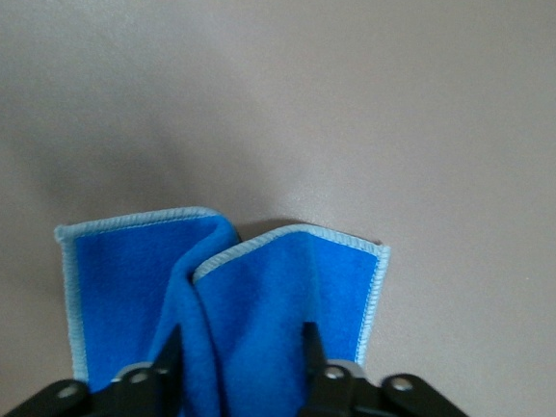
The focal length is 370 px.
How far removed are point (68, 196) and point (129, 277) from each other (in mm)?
48

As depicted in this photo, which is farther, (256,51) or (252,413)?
(256,51)

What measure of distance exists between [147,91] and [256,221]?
82 millimetres

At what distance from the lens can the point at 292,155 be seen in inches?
7.36

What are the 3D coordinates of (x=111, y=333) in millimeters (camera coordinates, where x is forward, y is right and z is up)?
(174, -78, -59)

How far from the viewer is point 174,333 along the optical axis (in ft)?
0.476

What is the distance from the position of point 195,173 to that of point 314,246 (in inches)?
2.68

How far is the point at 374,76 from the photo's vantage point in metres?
0.191

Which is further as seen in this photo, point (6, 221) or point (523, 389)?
point (523, 389)

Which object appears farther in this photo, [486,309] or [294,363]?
[486,309]

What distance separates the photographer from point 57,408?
0.098m

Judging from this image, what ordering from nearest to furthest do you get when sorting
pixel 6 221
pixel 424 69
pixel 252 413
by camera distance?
1. pixel 252 413
2. pixel 6 221
3. pixel 424 69

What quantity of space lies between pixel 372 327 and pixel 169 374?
0.113 m

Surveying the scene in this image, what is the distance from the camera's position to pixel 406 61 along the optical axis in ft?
0.634

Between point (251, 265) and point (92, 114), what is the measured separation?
0.341ft

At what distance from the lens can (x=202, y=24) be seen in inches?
7.04

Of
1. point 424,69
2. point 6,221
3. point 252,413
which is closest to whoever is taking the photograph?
point 252,413

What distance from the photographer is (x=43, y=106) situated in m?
0.170

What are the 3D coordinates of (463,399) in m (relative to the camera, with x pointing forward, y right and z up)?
(0.204, 0.101, -0.104)

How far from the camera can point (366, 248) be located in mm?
192

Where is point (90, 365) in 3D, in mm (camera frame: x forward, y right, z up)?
(173, -88, -74)

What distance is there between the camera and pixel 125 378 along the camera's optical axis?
0.114 metres

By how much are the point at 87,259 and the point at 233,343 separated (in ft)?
0.272
